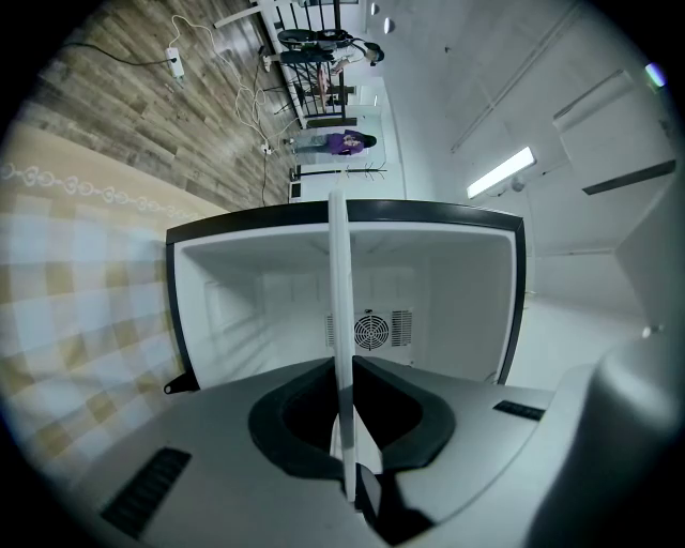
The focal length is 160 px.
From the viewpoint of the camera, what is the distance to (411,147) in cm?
315.5

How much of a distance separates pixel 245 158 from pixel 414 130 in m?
4.11

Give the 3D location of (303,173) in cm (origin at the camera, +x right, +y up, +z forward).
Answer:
(-94.0, 229.3, 327.2)

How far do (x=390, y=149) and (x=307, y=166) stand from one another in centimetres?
198.8

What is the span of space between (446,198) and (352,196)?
7.232 feet

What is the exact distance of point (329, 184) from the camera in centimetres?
328.0

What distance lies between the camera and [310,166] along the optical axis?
3267 mm

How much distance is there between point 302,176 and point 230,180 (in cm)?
226.0

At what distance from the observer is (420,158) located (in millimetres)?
3161

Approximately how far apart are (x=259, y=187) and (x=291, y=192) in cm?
120.3

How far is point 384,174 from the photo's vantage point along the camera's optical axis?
3.23 metres

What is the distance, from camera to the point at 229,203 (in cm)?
142.5

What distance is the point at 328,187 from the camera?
328.6cm

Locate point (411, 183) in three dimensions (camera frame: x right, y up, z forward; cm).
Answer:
(150.4, 205.1, 320.8)

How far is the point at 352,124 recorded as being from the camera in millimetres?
3154

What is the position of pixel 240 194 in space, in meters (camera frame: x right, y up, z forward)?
(-1.221, 0.939, 1.582)

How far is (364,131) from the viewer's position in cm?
320.4
